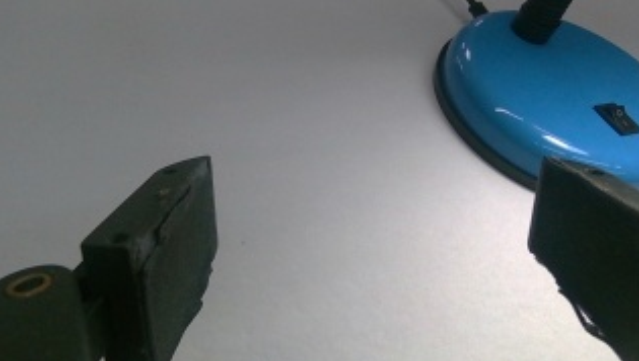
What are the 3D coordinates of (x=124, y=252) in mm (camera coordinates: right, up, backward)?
(-28, -10, -64)

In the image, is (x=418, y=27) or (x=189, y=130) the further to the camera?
(x=418, y=27)

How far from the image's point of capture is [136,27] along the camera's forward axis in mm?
235

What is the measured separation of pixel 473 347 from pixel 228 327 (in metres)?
0.09

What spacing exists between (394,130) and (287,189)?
6.9 centimetres

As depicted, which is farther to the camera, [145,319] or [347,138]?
[347,138]

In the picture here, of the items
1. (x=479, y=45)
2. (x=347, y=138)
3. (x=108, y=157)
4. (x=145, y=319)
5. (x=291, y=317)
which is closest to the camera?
(x=145, y=319)

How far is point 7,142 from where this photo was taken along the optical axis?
17.6 centimetres

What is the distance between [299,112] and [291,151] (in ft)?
0.09

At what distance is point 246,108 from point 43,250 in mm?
103

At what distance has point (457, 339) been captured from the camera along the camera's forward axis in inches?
6.27

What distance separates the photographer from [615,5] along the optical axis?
376 millimetres

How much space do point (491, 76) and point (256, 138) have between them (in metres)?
0.13

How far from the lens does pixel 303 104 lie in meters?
0.22

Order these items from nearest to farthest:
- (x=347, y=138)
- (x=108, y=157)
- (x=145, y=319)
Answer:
1. (x=145, y=319)
2. (x=108, y=157)
3. (x=347, y=138)

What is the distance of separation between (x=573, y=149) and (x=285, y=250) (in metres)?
0.14

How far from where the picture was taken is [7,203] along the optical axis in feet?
0.53

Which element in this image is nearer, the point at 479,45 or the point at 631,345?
the point at 631,345

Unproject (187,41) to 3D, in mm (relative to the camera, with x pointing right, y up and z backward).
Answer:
(-70, 74, -235)

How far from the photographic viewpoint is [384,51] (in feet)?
0.86

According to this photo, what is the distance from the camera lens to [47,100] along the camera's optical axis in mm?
193

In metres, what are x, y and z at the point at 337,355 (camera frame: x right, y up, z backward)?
(0.006, -0.059, -0.148)

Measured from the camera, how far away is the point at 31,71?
201 mm
